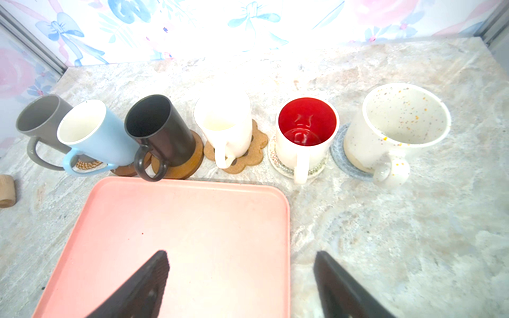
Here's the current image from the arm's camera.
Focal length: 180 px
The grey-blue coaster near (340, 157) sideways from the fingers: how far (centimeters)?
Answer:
right 17.2
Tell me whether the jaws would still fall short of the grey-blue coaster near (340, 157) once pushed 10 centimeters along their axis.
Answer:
Yes
